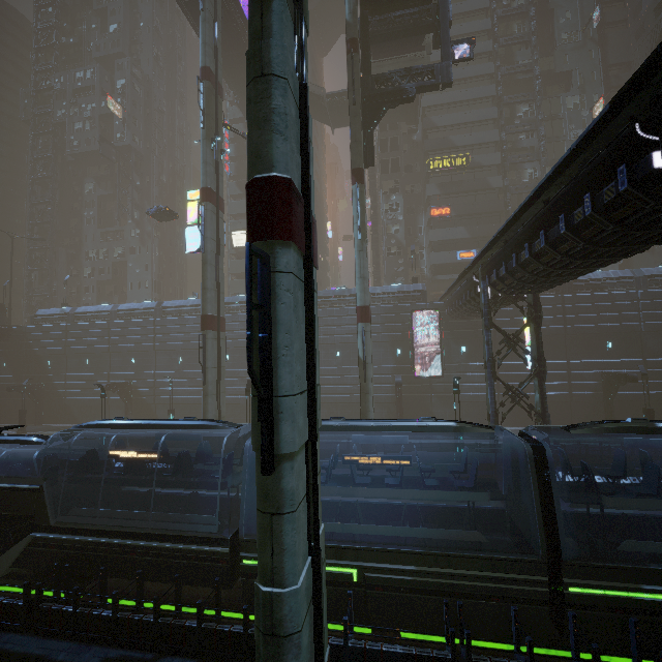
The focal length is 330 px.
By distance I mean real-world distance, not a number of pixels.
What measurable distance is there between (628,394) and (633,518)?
25.3m

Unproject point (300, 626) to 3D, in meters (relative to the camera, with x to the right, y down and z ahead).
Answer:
(-0.47, 4.56, 5.11)

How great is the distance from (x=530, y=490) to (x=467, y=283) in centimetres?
1576

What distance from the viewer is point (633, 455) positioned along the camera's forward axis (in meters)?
19.4

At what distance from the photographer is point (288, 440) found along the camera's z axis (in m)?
5.25

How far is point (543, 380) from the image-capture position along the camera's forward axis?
17.9 metres

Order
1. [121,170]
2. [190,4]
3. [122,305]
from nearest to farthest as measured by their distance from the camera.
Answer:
[190,4] → [122,305] → [121,170]

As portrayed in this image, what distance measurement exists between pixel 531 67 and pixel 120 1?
68008 millimetres

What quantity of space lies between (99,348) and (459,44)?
44.9m

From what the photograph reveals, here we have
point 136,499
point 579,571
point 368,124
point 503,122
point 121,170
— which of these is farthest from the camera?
point 121,170

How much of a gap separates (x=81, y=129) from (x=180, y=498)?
6895cm

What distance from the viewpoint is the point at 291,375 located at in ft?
17.6

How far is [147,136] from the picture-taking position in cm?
5641

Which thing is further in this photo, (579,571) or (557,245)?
(557,245)

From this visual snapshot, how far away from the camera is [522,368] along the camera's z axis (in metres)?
30.5

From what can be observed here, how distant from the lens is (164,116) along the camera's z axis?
62.5 m

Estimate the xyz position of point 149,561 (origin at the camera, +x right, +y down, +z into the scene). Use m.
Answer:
(-5.45, 6.90, 9.93)

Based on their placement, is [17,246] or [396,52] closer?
[396,52]

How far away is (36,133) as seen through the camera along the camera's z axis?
2263 inches

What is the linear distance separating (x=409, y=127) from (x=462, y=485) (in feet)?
166

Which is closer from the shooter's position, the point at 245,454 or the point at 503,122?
the point at 245,454

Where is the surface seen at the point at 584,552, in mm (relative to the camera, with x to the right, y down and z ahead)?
(7240, 6326, 9438)

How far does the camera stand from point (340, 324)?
111ft
